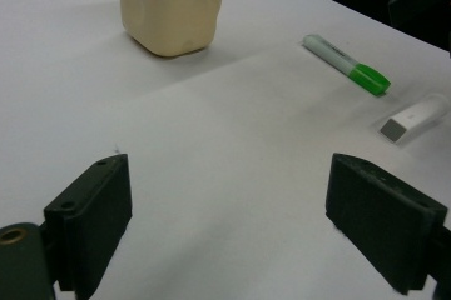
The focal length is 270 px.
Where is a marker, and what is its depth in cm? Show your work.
Location: (365, 76)
Edge pixels: (306, 37), (384, 89)
Size in the image = √((384 - 306)² + (89 - 37)²) = 94 px
True size ≈ 11.8 cm
Distance from the camera = focal length · true size / size in the image = 270 · 11.8 / 94 = 33.9 cm
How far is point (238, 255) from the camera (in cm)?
15.5
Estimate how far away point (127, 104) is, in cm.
22.7
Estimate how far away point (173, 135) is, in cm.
21.1
